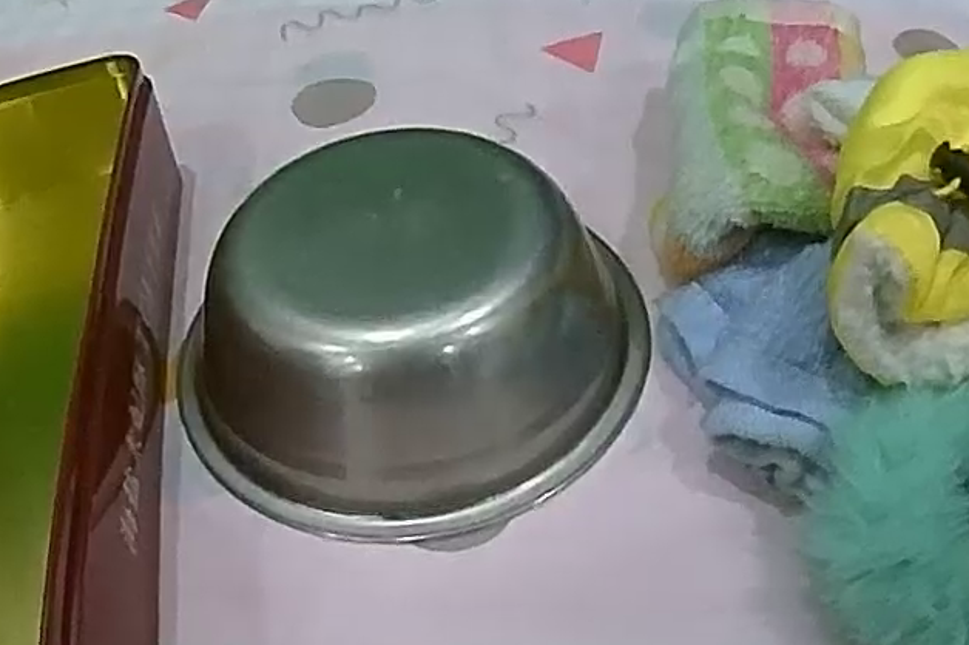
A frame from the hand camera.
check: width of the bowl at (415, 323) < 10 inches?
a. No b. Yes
b
